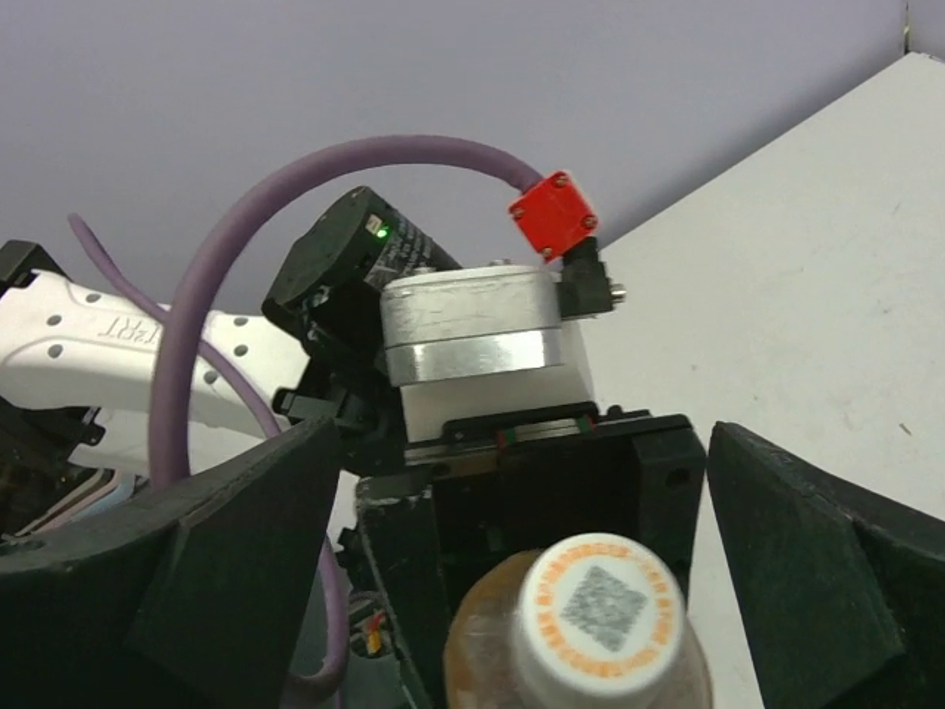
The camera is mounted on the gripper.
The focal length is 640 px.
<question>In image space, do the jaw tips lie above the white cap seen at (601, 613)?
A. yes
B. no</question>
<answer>A</answer>
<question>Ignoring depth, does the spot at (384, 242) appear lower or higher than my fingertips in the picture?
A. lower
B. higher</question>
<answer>B</answer>
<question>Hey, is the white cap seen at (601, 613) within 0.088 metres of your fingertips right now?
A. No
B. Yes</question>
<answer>B</answer>
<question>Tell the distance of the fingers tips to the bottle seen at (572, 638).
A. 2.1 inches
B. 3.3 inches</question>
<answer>A</answer>
